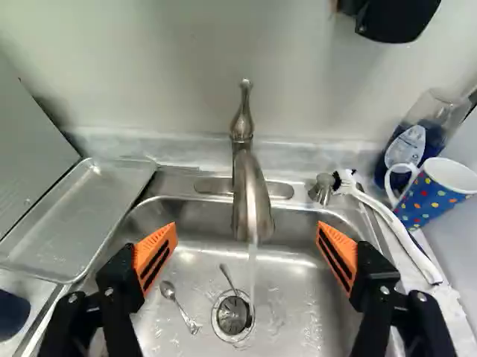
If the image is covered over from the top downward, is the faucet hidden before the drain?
Yes

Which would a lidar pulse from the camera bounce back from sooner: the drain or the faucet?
The faucet

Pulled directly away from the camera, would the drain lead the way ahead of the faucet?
Yes

